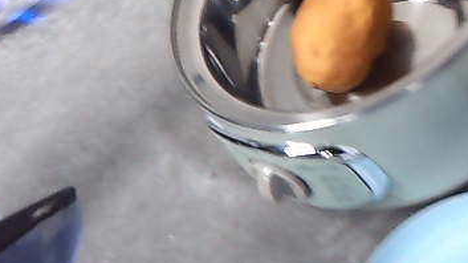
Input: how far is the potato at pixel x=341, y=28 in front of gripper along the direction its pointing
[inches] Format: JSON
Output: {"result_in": 10.2}
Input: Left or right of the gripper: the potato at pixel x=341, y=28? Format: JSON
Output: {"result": "right"}
